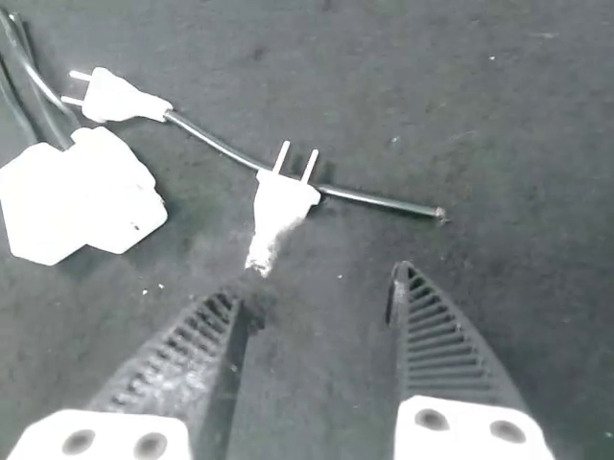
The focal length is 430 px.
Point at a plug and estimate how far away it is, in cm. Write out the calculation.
Pixel: (111, 100)
Endpoints: (104, 122), (126, 80)
Apparent size = sqrt((126 - 104)^2 + (122 - 80)^2) = 47 px
True size ≈ 2.2 cm
Distance from the camera = focal length * true size / apparent size = 430 * 2.2 / 47 = 20.1 cm
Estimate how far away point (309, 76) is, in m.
0.19
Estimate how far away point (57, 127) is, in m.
0.22
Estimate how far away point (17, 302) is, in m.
0.20
